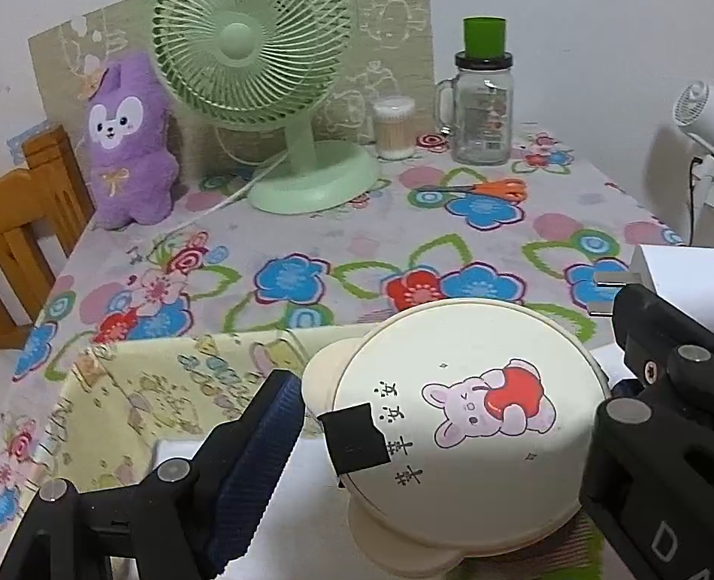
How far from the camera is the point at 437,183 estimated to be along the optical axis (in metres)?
0.534

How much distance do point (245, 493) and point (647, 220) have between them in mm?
486

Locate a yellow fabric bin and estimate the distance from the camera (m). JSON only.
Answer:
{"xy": [163, 384], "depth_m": 0.253}

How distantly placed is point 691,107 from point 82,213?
3.173ft

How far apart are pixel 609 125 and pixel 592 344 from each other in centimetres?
57.1

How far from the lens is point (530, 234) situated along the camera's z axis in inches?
16.88

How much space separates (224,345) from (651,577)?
22.2 cm

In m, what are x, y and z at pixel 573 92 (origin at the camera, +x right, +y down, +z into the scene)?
(0.345, -0.325, 0.647)

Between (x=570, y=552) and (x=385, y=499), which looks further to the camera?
(x=570, y=552)

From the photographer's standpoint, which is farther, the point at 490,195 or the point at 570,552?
the point at 490,195

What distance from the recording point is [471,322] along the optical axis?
126 millimetres

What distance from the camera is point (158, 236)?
21.10 inches

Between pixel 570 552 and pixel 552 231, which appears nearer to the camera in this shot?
pixel 570 552

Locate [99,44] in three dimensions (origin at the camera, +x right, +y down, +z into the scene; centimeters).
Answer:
(-38.0, -32.1, 50.7)

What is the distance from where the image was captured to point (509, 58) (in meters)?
0.476

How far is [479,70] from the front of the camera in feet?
1.589

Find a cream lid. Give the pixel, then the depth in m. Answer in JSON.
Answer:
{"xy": [464, 429], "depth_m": 0.106}

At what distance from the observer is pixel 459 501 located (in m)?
0.098

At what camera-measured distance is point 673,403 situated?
0.069 meters
